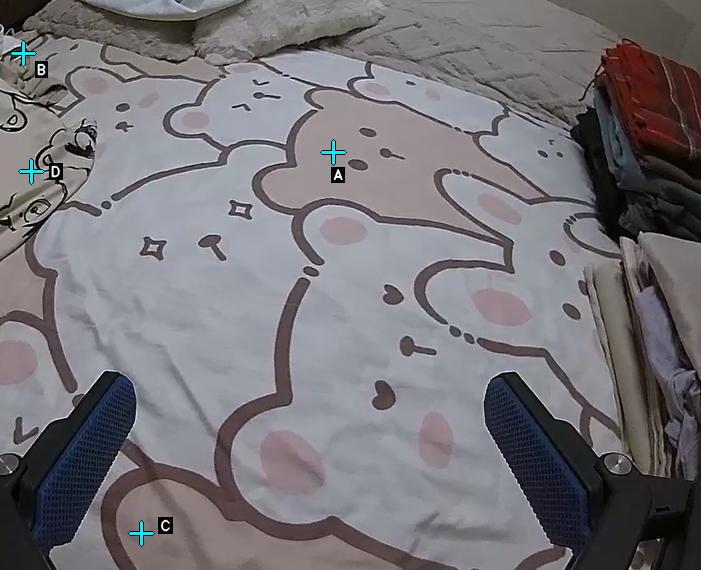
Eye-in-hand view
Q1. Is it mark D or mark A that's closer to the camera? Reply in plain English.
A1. Mark D.

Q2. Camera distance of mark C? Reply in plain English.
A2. That's 19.9cm.

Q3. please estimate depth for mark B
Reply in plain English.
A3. I'd say 43.2cm.

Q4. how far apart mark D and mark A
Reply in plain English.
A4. ~37.8cm

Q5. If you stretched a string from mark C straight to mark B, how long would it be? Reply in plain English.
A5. ~70.4cm

